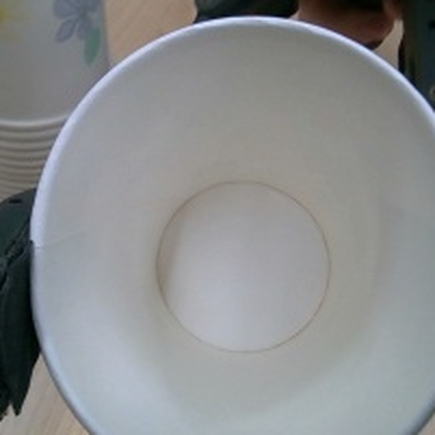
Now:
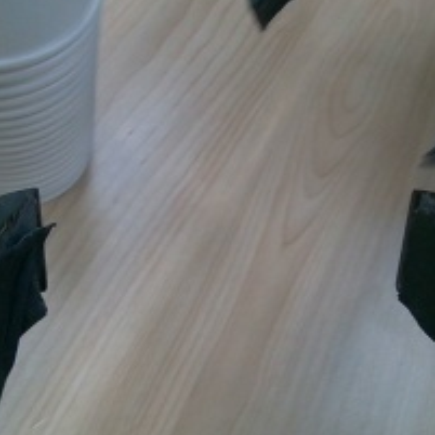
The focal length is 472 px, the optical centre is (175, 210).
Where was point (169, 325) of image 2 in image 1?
hidden
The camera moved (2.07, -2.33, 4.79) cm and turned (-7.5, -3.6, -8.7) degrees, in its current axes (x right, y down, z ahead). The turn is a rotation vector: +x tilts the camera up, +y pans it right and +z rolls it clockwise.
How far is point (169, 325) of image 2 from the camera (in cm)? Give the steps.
Match in image 1: hidden, so can't triangulate
Depth by eye ≈ 20.4 cm
